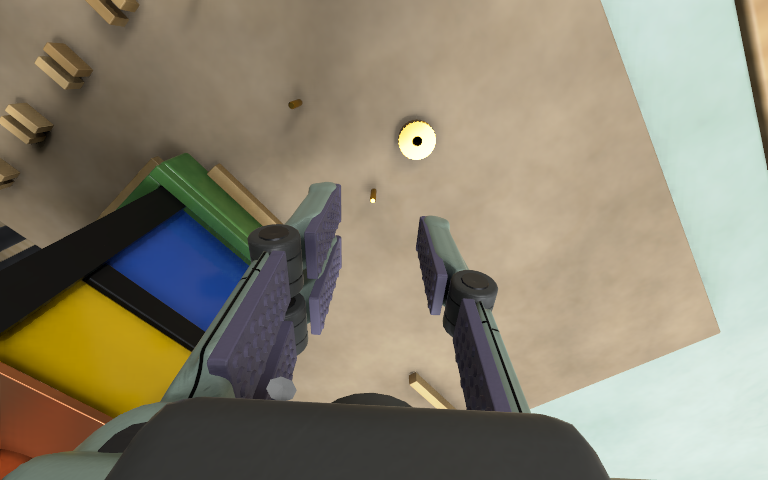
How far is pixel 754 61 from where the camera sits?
0.21m

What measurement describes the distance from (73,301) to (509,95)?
0.26 m

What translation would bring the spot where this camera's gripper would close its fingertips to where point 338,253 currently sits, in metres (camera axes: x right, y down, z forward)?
(-0.019, 0.002, 0.010)

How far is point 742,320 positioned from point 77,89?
2.000ft

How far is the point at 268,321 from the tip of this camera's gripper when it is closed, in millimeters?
66

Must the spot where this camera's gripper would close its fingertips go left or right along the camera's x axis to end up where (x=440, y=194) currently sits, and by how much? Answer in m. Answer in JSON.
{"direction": "right", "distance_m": 0.046}

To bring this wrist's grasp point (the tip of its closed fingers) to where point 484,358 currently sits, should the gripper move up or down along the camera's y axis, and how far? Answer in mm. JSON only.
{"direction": "down", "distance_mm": 24}

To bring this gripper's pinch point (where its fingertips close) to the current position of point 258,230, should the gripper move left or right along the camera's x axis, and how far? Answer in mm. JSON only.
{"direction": "left", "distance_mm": 35}

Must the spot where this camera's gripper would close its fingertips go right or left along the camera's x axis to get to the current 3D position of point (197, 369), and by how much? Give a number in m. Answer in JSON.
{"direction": "left", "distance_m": 0.031}

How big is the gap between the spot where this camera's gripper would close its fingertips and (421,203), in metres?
0.12

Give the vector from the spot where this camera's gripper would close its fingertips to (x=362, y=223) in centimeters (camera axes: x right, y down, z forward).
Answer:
(-1.5, -1.7, 12.1)

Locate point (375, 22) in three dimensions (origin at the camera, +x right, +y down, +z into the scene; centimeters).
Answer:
(-0.5, -13.2, 18.8)

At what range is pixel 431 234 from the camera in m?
0.13

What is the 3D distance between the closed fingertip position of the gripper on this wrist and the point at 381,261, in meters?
0.14

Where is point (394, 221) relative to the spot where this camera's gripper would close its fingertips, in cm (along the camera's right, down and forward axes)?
(1.1, -1.9, 12.0)

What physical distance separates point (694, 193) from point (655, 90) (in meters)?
0.10

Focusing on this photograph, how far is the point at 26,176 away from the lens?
236 millimetres

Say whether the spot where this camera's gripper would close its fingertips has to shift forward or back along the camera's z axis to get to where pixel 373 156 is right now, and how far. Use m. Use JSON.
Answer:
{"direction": "forward", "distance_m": 0.094}

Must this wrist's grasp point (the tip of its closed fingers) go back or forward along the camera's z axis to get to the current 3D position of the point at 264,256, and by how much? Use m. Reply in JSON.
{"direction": "back", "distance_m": 0.050}

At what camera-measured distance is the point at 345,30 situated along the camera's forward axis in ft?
0.62
